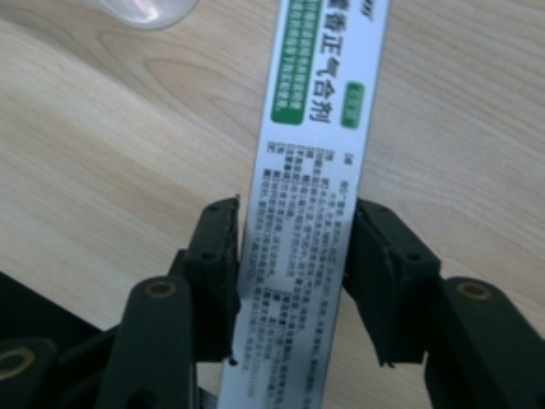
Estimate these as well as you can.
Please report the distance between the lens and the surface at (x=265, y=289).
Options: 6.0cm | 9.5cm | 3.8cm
9.5cm
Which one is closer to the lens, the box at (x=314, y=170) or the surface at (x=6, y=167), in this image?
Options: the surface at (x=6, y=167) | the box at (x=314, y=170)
the box at (x=314, y=170)
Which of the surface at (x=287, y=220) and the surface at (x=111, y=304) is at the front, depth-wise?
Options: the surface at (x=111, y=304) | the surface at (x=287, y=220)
the surface at (x=287, y=220)
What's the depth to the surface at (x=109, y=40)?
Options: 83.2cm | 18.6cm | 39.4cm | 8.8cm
18.6cm
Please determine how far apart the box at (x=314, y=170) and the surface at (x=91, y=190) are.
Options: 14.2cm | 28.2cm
14.2cm
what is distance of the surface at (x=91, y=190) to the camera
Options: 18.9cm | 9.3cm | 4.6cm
18.9cm
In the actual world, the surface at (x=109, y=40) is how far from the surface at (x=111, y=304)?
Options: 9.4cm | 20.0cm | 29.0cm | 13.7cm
13.7cm
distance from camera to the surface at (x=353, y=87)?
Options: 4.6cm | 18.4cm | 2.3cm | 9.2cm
9.2cm
